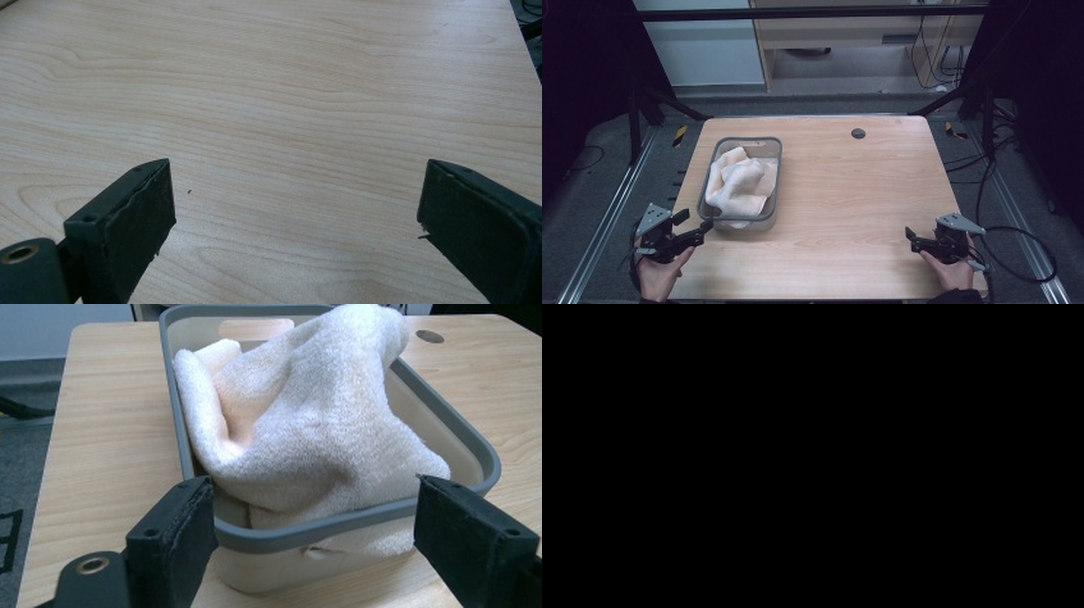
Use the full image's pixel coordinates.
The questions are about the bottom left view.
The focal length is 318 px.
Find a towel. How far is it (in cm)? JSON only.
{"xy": [309, 413], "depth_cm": 15.2}
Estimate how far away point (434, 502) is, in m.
0.091
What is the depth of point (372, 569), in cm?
23.8
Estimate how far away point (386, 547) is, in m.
0.175
